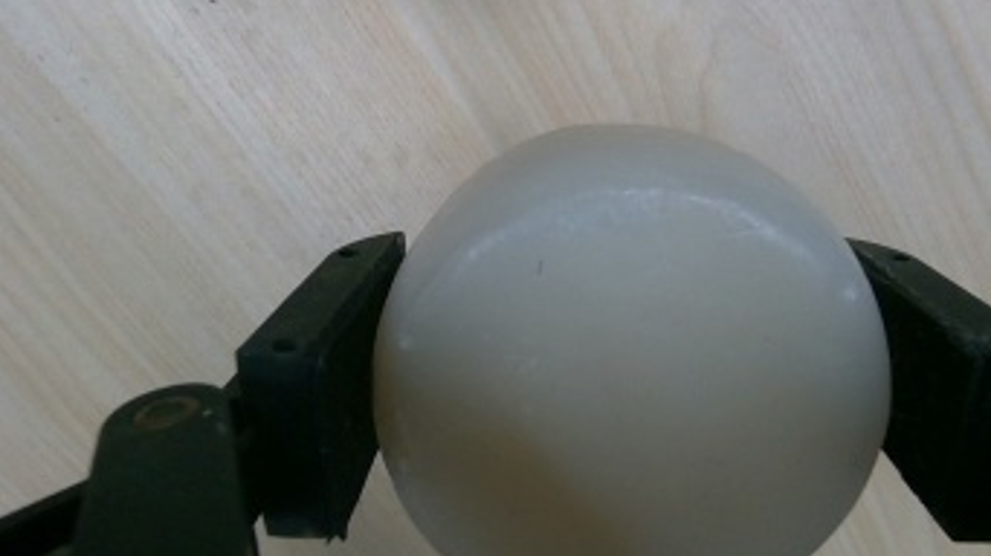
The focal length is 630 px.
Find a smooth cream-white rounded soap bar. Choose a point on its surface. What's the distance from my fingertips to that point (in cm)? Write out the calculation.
Where the fingertips would meet: pixel (610, 273), depth ≈ 11.2 cm
Smooth cream-white rounded soap bar: pixel (633, 372), depth ≈ 7.2 cm
Forward = object depth − fingertip depth = 7.2 − 11.2 = -4.0 cm
Right of the fingertips ≈ -0.1 cm
Down from the fingertips ≈ 0.9 cm
Total distance = √(forward² + right² + down²) = √((-4.0)² + (-0.1)² + 0.9²) = 4.1 cm
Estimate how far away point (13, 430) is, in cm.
17.8
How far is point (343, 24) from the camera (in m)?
0.156
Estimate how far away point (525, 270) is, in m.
0.070
